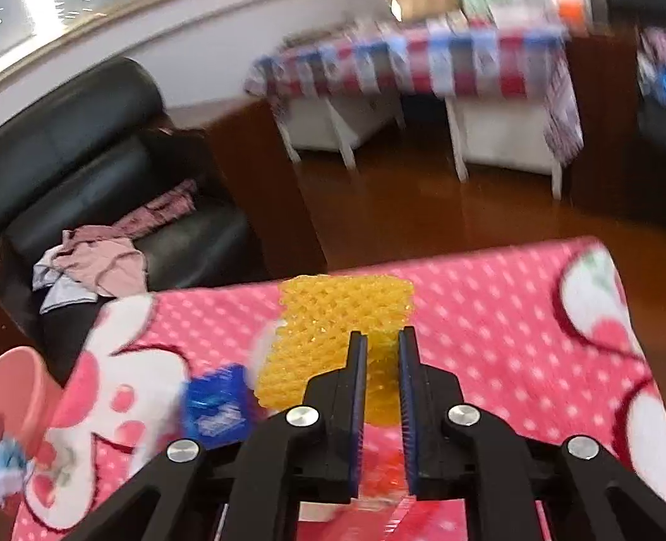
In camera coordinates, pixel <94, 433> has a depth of 11 inches.
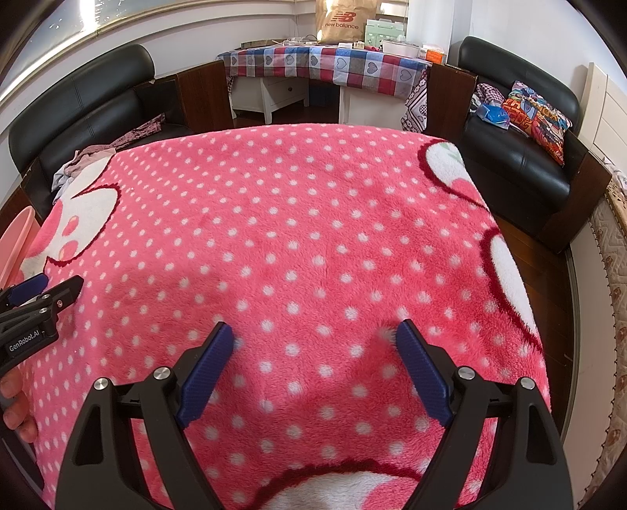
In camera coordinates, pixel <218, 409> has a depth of 4 inches.
